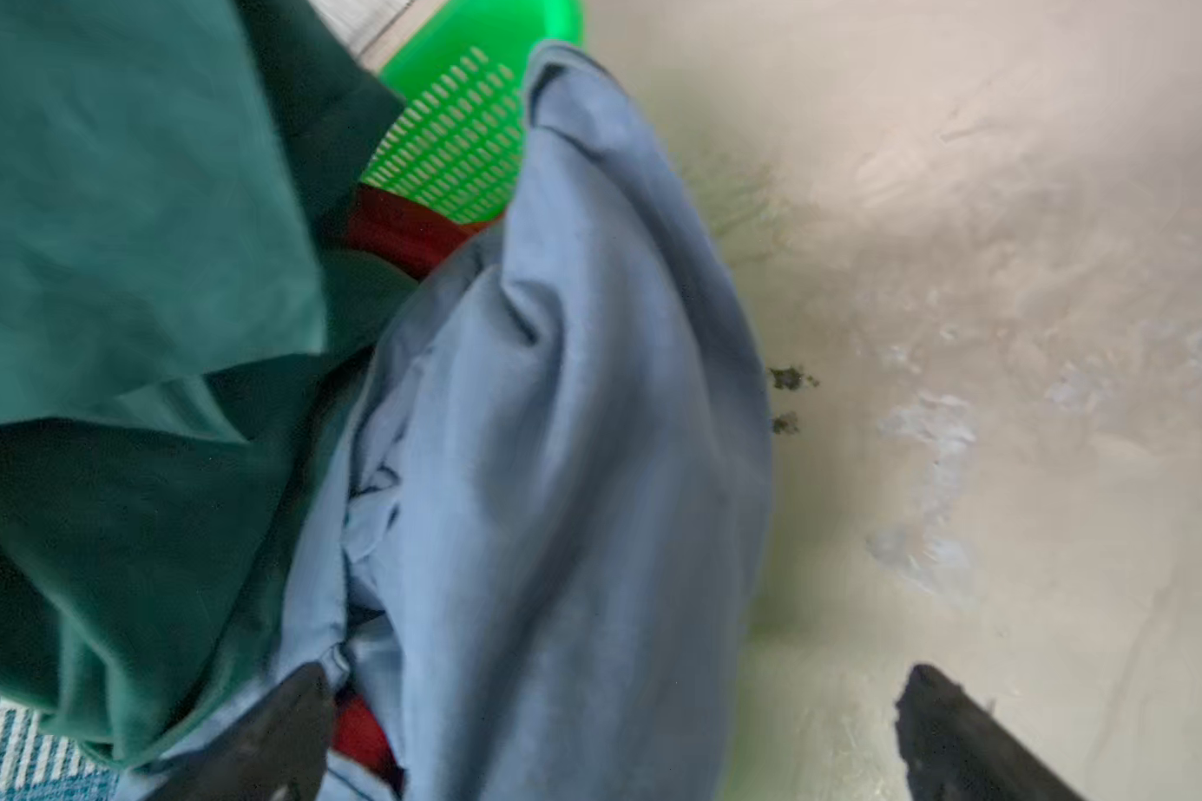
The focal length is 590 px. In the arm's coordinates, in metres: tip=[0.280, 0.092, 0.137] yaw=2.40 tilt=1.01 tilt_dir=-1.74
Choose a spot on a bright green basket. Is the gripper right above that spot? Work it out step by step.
Bright green basket: pixel (449, 152)
Where the gripper would land: (872, 632)
Gap right in the picture ≈ -0.165 m
Gap up in the picture ≈ 0.213 m
Picture right, in the arm's axes = (cos(yaw), sin(yaw)) = (cos(2.40), sin(2.40)) = (-0.737, 0.675)
Picture up, in the arm's axes = (-sin(yaw), cos(yaw)) = (-0.675, -0.737)
Move = gap right * picture right + gap up * picture up = -0.165 * (-0.737, 0.675) + 0.213 * (-0.675, -0.737) = (-0.022, -0.268) m
Goal = tip + move = (0.280, 0.092) + (-0.022, -0.268) = (0.258, -0.176) m
Length of the move = sqrt((-0.022)^2 + (-0.268)^2) = 0.269 m
Lined up (within 0.02 m)? 0.269 >= 0.02, so no
